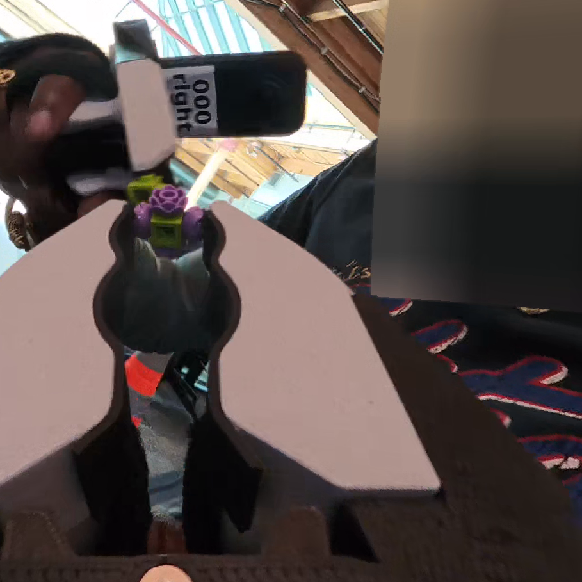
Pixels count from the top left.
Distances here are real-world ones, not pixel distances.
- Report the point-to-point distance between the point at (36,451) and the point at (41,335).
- Roughly 2.2 centimeters
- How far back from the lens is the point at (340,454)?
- Roughly 7.2 centimeters
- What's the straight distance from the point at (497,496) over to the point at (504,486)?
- Roughly 0.2 centimeters
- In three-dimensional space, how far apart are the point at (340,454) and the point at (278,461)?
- Roughly 0.8 centimeters
